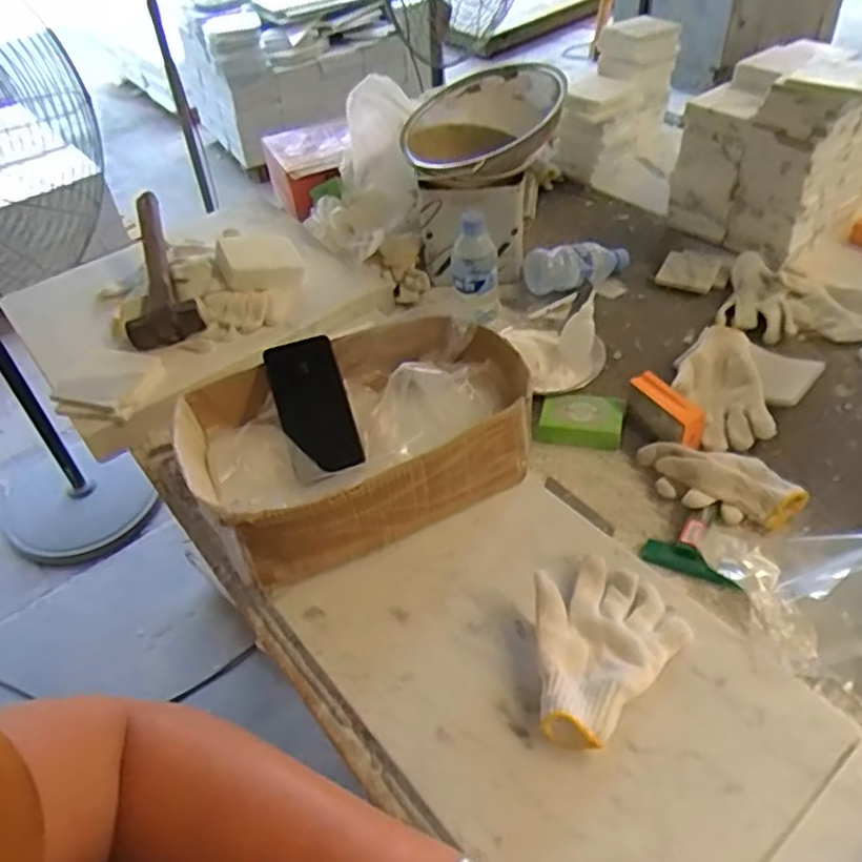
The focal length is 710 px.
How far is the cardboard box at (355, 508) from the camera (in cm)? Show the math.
Opposite edges: (198, 504), (529, 373)
True size: about 39.8 cm
Apparent size = sqrt((529 - 198)^2 + (504 - 373)^2) = 356 px
Depth = focal length * true size / apparent size = 710 * 39.8 / 356 = 79.4 cm
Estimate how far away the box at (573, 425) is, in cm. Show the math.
Opposite edges: (539, 415), (623, 425)
True size: about 10.1 cm
Apparent size = sqrt((623 - 539)^2 + (425 - 415)^2) = 85 px
Depth = focal length * true size / apparent size = 710 * 10.1 / 85 = 84.4 cm
